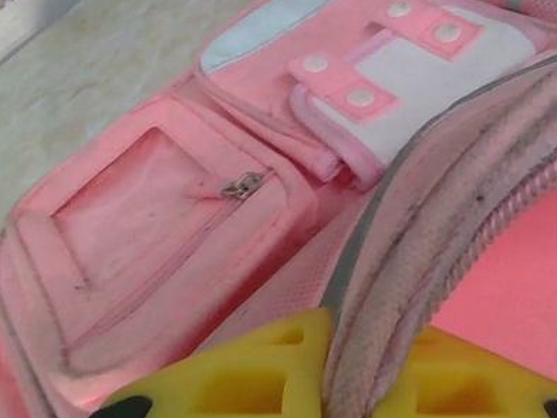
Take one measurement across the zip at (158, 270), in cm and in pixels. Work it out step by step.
True size ~ 9.3 cm
Opposite edges: (86, 343), (257, 172)
Size in the image = sqrt((257 - 86)**2 + (343 - 172)**2) = 242 px
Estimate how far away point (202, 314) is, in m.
0.204
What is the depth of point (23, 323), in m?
0.230
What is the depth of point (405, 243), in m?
0.070
